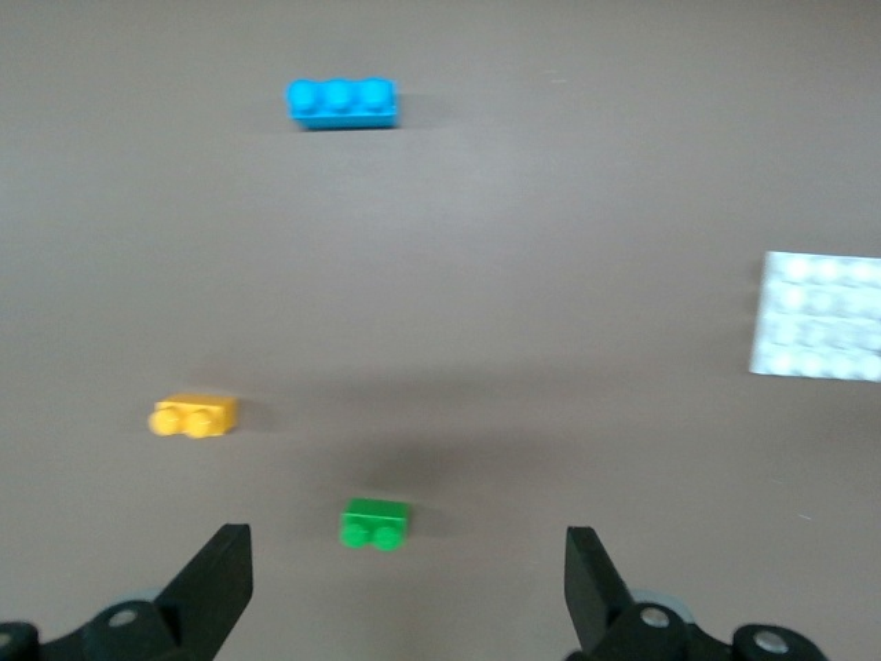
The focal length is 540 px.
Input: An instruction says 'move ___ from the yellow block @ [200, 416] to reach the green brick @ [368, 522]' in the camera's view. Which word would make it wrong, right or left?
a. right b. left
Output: b
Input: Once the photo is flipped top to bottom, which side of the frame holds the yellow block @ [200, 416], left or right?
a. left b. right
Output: a
